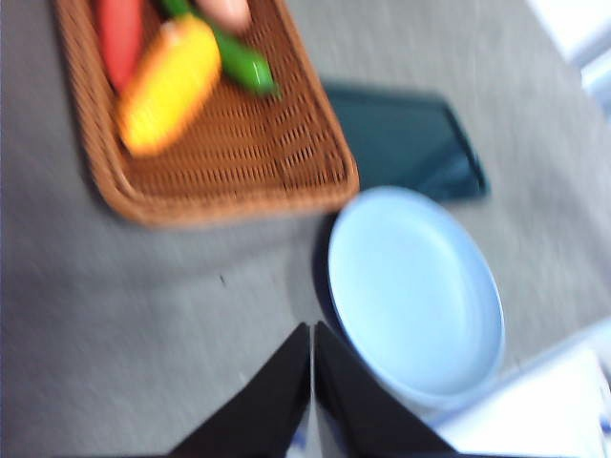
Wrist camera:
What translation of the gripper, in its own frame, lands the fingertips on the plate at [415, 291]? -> right 99 mm, down 133 mm, forward 269 mm
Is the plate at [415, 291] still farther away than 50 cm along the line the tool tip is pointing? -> no
